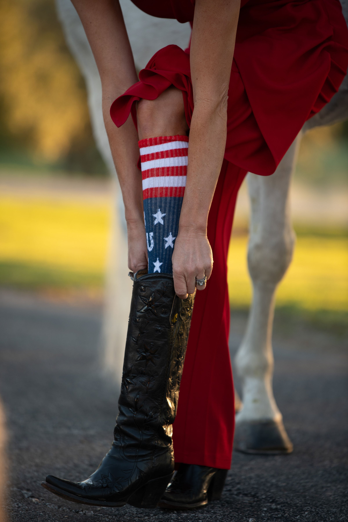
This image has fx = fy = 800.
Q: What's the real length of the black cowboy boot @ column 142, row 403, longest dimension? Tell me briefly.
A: Maybe 0.40 meters.
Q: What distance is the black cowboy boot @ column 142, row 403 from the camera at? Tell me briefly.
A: Somewhere near 1.35 meters.
